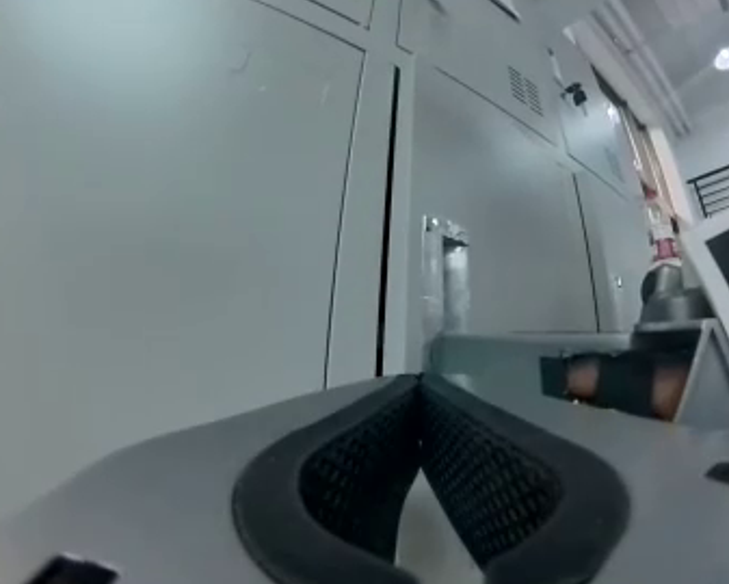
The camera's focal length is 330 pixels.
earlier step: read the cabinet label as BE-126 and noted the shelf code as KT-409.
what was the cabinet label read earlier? BE-126
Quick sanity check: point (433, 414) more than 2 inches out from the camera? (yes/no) Yes
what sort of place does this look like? indoors, next to grey metal cabinets
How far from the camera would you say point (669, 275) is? Approximately 4.7 inches
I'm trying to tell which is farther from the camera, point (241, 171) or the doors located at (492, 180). The doors located at (492, 180)
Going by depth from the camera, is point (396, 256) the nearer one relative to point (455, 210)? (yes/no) Yes
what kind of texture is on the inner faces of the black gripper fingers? a bumpy, grid-like texture
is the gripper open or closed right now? it looks closed, with the fingertips touching.
